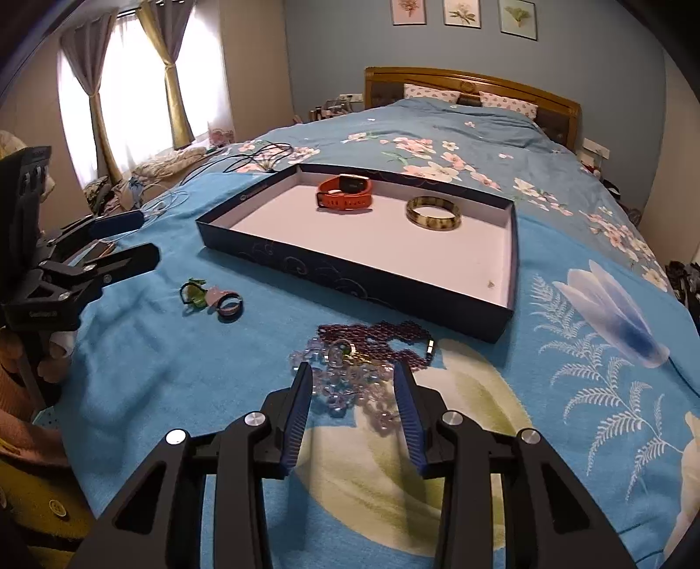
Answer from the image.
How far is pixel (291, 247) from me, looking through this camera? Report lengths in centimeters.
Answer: Relative to the camera, pixel (291, 247) sits at a depth of 19.1 centimeters.
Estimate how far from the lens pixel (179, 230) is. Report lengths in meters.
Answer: Pixel (179, 230) lies at roughly 0.299 meters from the camera.
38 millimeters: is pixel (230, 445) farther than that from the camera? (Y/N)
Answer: Y
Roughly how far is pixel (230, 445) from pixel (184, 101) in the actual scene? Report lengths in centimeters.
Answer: From pixel (230, 445) to pixel (184, 101) it is 285.3 centimeters.
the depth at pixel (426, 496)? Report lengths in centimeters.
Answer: From the lens, pixel (426, 496) is about 9.9 centimeters away.
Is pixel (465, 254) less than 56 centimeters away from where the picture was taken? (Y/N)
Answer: Y
